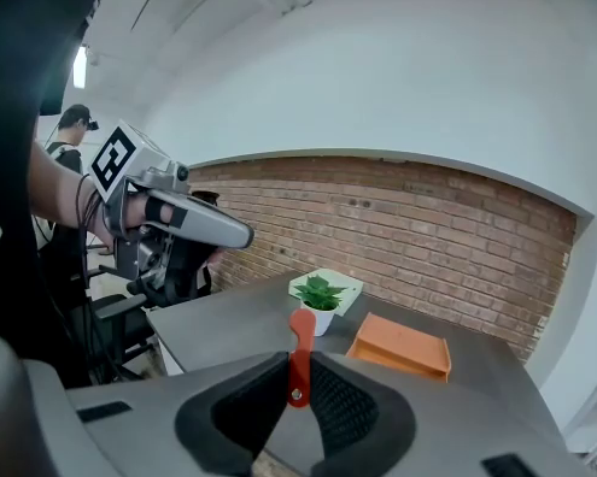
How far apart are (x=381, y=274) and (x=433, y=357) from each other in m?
0.536

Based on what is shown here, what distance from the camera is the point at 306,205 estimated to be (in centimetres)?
109.5

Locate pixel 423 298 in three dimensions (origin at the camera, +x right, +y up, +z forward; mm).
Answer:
(604, -274, 742)

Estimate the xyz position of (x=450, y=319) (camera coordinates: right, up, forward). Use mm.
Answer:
(727, -367, 663)

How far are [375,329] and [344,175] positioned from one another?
793 mm

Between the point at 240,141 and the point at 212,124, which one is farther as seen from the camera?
the point at 212,124

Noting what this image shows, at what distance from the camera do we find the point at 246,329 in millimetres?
478

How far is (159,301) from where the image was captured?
3.162 ft

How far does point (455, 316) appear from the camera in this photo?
65.3 centimetres

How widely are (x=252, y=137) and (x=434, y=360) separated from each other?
1431mm

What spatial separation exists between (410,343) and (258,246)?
1118 millimetres

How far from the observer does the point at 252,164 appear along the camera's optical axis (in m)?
1.337

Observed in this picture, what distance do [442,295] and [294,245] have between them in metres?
0.855

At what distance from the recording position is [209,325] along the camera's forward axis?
457 millimetres

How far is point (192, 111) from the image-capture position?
167.0 centimetres

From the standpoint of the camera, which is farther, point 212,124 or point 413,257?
point 212,124

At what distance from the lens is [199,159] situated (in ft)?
5.022

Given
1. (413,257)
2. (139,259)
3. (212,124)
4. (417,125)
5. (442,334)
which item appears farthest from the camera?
(212,124)

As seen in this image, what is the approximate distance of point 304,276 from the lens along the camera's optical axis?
0.837 m

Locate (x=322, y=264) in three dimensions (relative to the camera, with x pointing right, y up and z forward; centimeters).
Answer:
(14.1, -15.0, 103.9)

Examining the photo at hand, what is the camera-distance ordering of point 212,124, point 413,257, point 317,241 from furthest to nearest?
1. point 212,124
2. point 317,241
3. point 413,257

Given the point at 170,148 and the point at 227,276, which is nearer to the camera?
the point at 227,276

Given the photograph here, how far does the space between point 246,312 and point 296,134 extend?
94.0 centimetres
